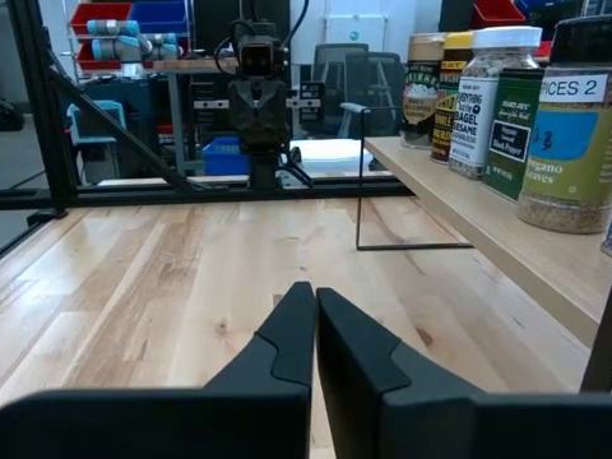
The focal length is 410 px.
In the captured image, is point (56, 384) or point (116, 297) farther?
point (116, 297)

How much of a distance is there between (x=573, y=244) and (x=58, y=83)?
73.5 cm

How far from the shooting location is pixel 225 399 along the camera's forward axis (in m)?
0.03

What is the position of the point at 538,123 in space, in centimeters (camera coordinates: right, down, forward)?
(12.3, -5.7, 22.8)

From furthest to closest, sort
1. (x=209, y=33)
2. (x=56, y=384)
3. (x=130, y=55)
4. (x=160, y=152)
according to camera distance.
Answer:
(x=209, y=33)
(x=160, y=152)
(x=130, y=55)
(x=56, y=384)

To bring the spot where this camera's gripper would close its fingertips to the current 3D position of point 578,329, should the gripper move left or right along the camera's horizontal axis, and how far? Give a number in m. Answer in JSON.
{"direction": "right", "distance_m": 0.101}

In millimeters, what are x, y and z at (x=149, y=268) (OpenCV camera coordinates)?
(-196, 49, 501)

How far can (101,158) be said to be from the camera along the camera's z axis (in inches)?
94.45

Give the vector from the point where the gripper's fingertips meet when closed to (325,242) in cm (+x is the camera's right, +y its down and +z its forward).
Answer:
(2.4, -0.1, 46.9)

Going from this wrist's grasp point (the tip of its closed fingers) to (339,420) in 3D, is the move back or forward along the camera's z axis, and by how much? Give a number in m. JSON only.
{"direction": "back", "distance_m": 0.030}

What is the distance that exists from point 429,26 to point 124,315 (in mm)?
4726

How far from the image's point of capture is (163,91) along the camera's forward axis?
2.73 meters

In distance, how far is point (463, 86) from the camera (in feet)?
1.08

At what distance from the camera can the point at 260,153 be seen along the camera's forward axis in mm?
717

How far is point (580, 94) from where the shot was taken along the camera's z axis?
0.672 feet

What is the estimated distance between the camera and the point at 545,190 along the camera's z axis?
229mm

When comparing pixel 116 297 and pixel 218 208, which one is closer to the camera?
pixel 116 297

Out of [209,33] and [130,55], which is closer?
[130,55]

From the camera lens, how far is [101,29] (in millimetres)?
2348

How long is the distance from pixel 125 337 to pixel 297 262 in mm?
226

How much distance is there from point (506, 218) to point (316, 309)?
0.650ft

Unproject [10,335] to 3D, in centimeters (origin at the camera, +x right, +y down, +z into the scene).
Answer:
(-28.4, 10.2, 37.1)

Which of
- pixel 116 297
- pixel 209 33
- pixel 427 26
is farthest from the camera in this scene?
pixel 427 26

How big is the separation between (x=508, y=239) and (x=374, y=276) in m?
0.27

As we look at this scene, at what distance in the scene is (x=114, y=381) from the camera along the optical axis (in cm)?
31.9

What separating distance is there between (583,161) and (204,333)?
31.7 centimetres

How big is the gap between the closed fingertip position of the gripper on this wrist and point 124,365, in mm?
294
